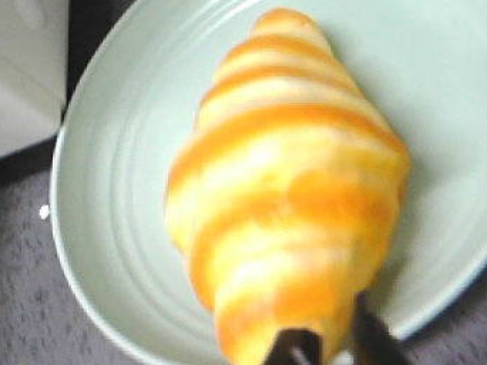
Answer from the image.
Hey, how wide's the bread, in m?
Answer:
About 0.072 meters.
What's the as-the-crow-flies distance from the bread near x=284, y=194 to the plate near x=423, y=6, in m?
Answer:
About 0.117 meters.
